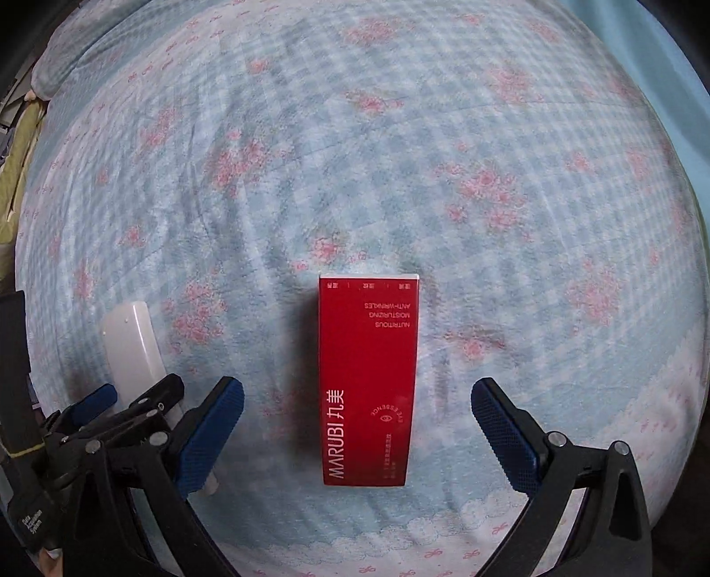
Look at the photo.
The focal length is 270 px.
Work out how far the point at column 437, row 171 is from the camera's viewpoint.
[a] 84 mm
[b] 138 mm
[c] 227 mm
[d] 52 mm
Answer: [b]
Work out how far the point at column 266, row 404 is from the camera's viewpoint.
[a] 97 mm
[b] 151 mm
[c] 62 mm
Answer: [b]
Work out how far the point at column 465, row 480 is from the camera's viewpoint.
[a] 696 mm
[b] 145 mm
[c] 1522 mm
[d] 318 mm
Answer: [b]
